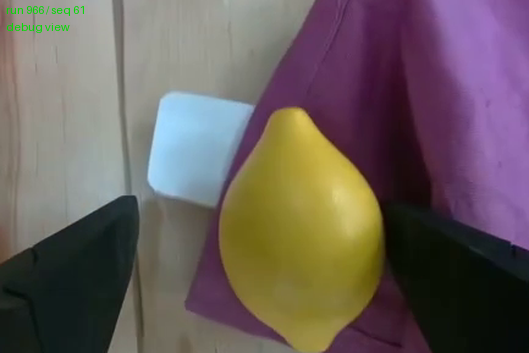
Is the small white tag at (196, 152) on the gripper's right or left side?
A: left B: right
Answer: A
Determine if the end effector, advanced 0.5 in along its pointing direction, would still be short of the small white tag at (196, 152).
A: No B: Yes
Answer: B
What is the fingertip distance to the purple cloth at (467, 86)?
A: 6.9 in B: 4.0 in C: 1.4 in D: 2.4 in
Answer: D
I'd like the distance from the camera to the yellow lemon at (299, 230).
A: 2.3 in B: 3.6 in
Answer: B
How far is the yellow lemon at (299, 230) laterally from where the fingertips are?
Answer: Right 0.2 in
